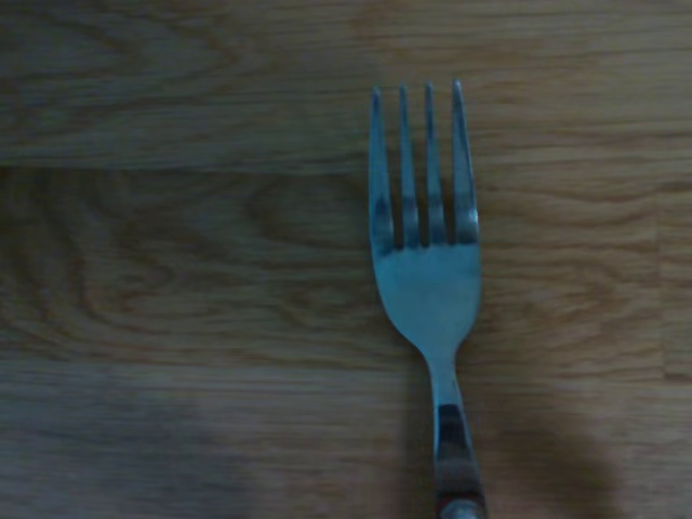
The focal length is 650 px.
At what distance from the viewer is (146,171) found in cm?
17.6

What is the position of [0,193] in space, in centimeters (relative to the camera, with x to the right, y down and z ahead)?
(-9.5, -1.9, 17.6)

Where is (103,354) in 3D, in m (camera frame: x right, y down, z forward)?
(-0.065, 0.023, 0.169)

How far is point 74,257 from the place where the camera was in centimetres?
17.3

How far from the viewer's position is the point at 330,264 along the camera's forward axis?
17.1 centimetres

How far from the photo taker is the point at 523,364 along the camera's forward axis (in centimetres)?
16.5

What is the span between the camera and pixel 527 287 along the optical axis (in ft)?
0.552

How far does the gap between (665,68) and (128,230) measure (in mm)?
151

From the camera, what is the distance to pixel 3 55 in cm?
18.3

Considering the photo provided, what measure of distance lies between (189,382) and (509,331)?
0.083 metres

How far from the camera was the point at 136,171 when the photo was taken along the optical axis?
6.94 inches

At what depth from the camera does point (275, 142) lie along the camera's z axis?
176 millimetres

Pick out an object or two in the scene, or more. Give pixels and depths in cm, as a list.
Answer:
- fork (428, 270): 16.5 cm

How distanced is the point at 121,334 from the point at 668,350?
5.50 inches

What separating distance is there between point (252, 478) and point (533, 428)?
71 millimetres
